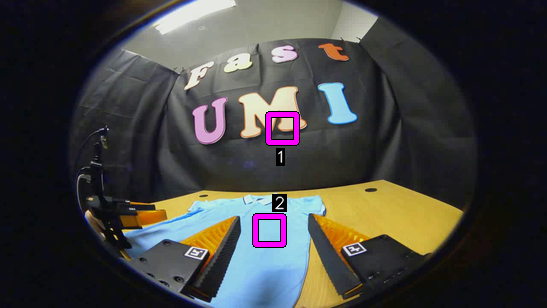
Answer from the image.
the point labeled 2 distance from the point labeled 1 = 22.7 inches
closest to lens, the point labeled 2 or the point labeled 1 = the point labeled 2
